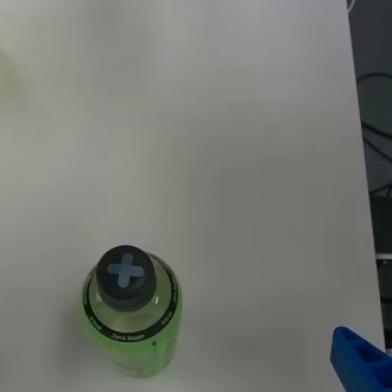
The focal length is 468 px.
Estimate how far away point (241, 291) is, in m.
0.443
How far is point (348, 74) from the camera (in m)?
0.565
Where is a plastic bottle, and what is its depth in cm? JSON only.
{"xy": [131, 308], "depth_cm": 24.3}
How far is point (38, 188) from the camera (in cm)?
49.3
